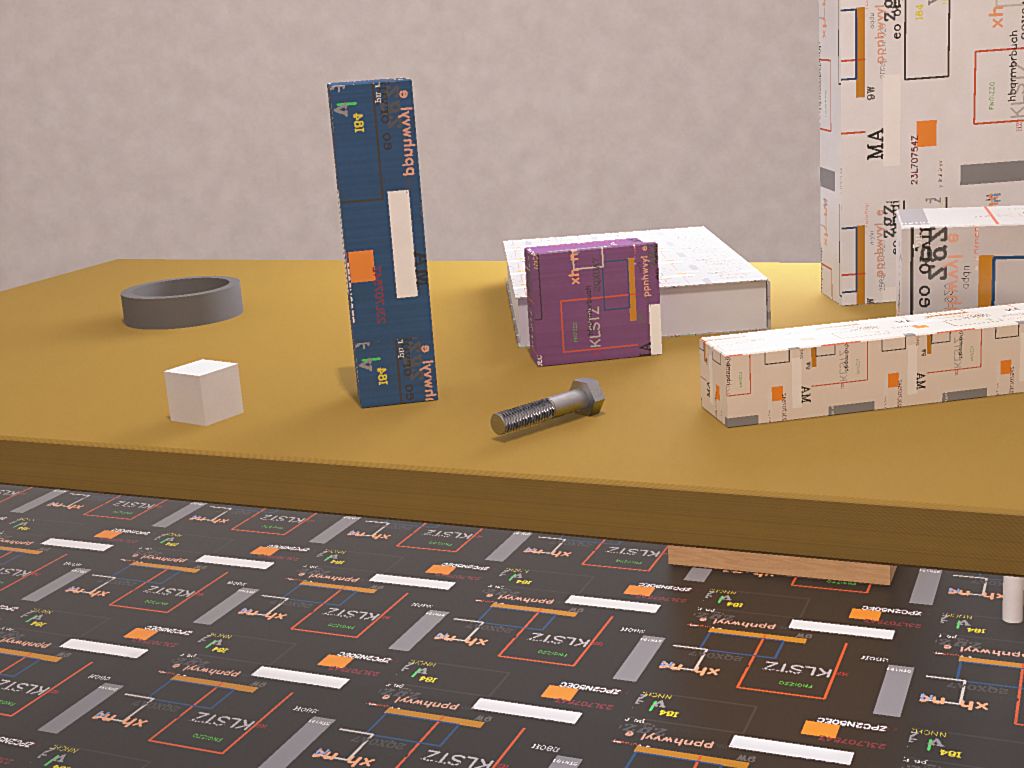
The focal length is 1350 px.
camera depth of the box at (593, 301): 835 mm
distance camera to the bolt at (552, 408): 709 mm
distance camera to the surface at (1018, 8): 907 mm
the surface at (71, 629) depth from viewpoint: 2153 mm
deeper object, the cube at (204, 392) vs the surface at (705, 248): the surface at (705, 248)
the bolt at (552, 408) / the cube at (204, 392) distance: 199 mm
